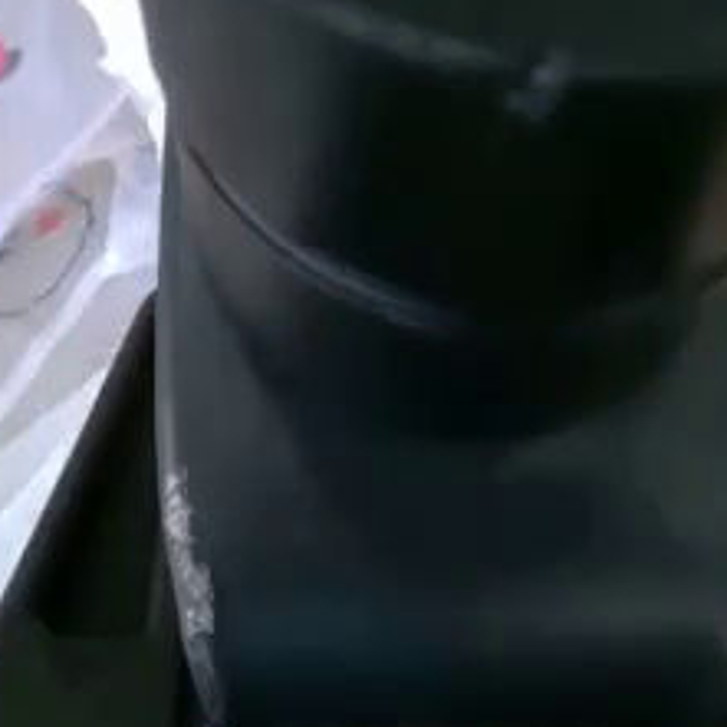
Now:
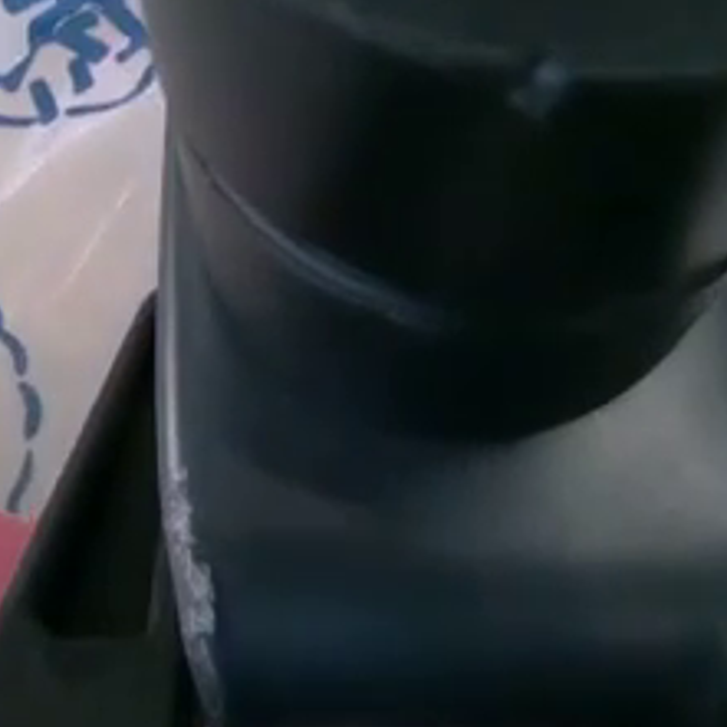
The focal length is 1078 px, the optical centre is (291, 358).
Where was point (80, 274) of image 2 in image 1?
out of view
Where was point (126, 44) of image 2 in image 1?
out of view
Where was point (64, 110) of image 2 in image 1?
out of view
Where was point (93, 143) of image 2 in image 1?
out of view
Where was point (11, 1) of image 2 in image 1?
out of view
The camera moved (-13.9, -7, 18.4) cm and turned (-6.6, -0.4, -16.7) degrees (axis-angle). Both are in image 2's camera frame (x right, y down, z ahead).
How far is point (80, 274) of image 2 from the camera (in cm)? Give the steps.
Match in image 1: out of view, so can't triangulate
Depth by eye ≈ 19.4 cm
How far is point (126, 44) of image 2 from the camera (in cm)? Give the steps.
Match in image 1: out of view, so can't triangulate
Depth by eye ≈ 17.0 cm
